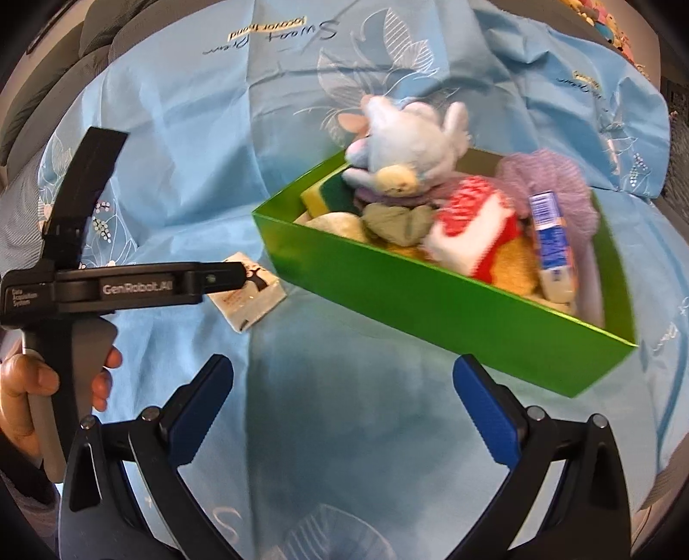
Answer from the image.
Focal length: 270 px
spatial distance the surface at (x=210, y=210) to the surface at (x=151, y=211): 10.6 cm
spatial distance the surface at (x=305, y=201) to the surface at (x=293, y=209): 1.2 cm
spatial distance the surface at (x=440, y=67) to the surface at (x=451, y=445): 36.4 cm
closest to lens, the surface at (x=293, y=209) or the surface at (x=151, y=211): the surface at (x=293, y=209)
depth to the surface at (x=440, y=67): 22.1 cm
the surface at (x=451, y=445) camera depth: 12.1 cm
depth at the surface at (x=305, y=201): 22.1 cm
